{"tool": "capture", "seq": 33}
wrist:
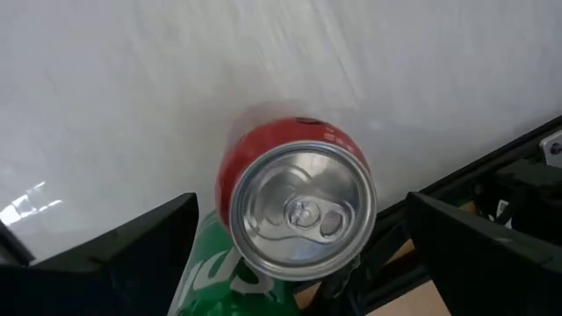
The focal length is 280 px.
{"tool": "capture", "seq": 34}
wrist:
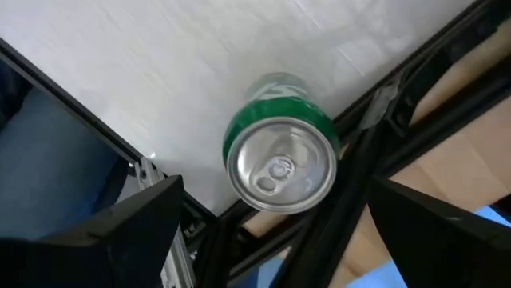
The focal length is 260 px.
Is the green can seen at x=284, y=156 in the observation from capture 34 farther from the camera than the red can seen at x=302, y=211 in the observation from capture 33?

yep

